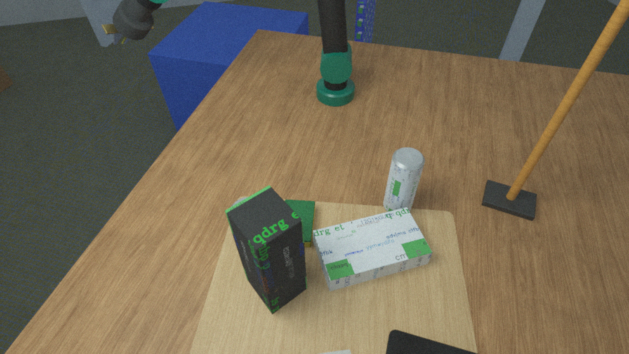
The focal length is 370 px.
the box at (269,246)–pixel (13,152) distance ... 225.2 centimetres.
closer one (the can at (403,178), pixel (262,268)) ... Pixel (262,268).
camera depth of pixel (314,225) ... 68.9 centimetres.
Euclidean distance the can at (403,178) to pixel (308,229) ... 18.5 centimetres.
pixel (342,12) range from camera ... 77.9 centimetres.
